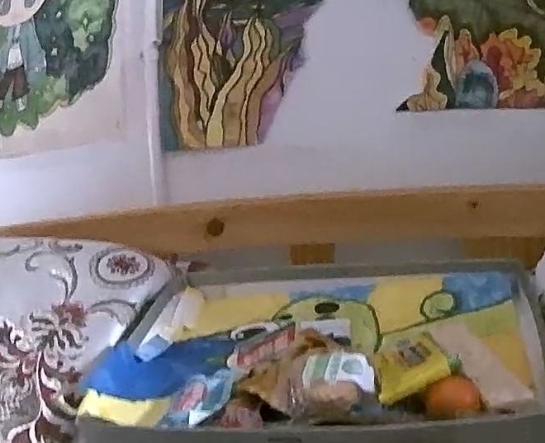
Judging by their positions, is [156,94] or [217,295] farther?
[156,94]

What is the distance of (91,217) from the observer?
732mm

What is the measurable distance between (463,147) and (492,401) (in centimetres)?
38.6

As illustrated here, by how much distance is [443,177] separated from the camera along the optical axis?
700 mm

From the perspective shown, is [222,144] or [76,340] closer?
[76,340]

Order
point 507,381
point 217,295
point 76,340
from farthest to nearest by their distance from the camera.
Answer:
point 217,295, point 76,340, point 507,381

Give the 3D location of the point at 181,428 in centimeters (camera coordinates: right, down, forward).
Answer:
(-6.7, 14.1, 41.0)

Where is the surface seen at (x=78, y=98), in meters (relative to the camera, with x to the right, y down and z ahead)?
(-0.263, -0.170, 0.796)

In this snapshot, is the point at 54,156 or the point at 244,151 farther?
the point at 54,156

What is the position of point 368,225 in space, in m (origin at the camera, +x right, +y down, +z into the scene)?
(0.103, 0.004, 0.658)

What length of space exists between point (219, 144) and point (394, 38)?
24.5cm

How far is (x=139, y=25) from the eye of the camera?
0.765 m

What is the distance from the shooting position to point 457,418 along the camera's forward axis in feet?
1.203

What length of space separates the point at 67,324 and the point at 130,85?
1.141 ft

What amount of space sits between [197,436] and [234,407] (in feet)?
0.129

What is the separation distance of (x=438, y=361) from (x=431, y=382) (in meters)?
0.015

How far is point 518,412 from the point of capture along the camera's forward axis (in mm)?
367

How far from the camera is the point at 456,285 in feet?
1.897

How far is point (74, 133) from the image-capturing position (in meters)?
0.802

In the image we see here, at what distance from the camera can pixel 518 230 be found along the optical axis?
0.616 metres

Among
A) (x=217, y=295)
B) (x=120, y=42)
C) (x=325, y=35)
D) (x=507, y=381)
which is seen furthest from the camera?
(x=120, y=42)

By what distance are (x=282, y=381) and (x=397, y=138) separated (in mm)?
376

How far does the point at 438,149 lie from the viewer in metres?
0.698
